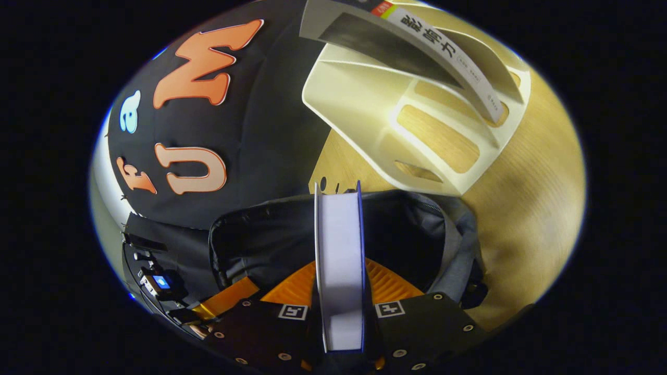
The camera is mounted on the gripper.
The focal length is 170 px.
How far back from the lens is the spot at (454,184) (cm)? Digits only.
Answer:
20.0
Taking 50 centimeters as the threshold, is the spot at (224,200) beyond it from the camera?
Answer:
Yes.
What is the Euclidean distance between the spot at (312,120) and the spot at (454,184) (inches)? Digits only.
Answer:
19.1
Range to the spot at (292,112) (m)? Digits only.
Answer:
0.469
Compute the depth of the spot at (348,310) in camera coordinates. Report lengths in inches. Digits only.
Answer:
3.7
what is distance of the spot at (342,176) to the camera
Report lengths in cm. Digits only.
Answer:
48.4
